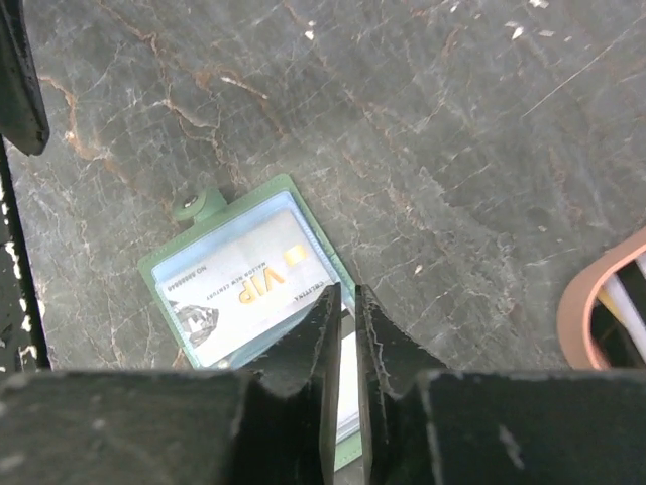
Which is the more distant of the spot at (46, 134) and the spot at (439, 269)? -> spot at (439, 269)
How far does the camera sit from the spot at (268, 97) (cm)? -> 27
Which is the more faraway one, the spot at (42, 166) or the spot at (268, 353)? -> spot at (42, 166)
